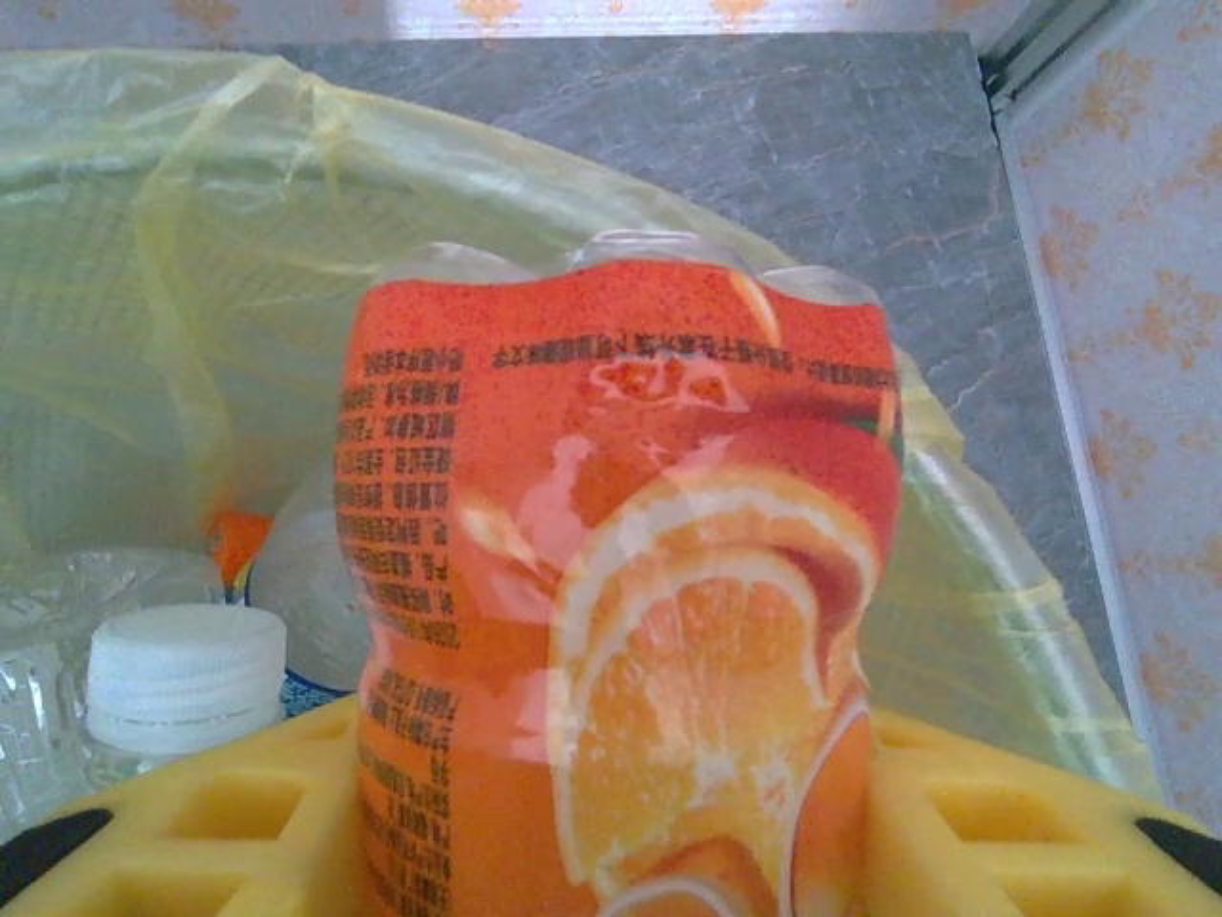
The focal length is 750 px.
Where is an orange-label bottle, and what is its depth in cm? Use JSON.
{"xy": [621, 574], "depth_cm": 5.9}
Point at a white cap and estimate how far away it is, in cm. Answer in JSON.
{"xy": [186, 673], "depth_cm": 12.9}
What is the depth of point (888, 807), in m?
0.066
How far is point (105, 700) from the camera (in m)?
0.127
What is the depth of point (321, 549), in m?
0.182
